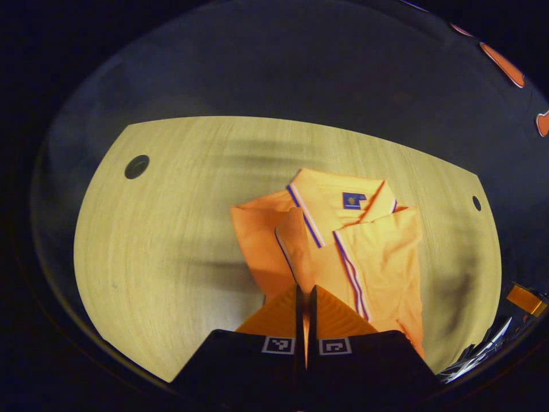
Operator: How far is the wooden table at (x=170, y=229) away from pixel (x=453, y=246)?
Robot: They're about 0.496 m apart.
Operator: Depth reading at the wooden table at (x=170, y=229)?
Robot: Estimated at 0.224 m.
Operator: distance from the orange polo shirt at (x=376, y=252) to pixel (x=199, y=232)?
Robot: Roughly 0.238 m.
